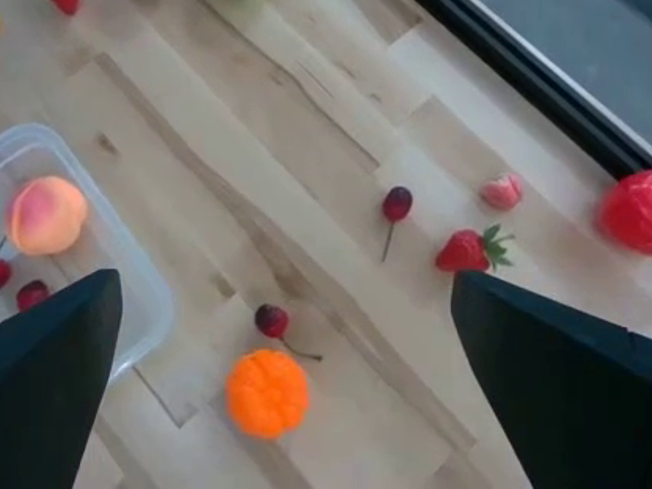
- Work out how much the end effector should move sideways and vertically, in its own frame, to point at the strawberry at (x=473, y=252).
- To line the gripper up with the strawberry at (x=473, y=252) in its own frame, it should move 5.4 in to the right and 3.8 in down.
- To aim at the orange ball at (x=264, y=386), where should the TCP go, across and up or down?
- Translate 0.2 in to the left and 6.1 in down.
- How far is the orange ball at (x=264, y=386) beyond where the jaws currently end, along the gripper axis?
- I'd say 6.2 in.
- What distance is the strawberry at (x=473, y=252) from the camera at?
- Roughly 13.6 in from the viewpoint.
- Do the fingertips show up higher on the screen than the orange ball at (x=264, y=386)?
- Yes.
